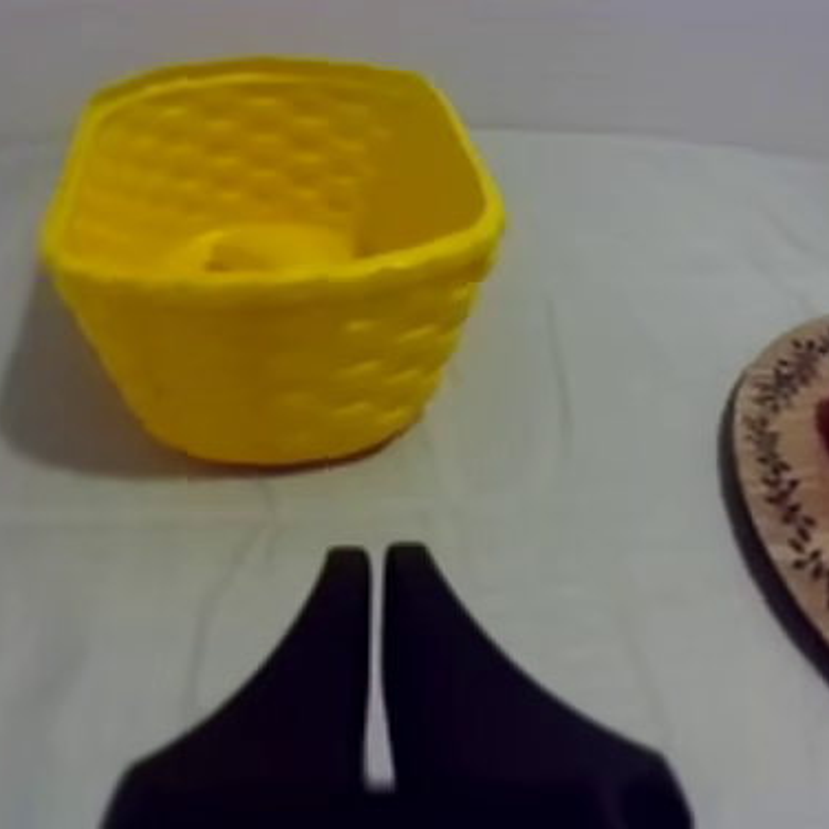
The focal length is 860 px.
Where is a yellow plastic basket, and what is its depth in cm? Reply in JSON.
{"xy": [267, 243], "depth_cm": 50.8}
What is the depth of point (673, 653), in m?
0.320
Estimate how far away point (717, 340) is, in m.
0.478
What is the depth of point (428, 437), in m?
0.413
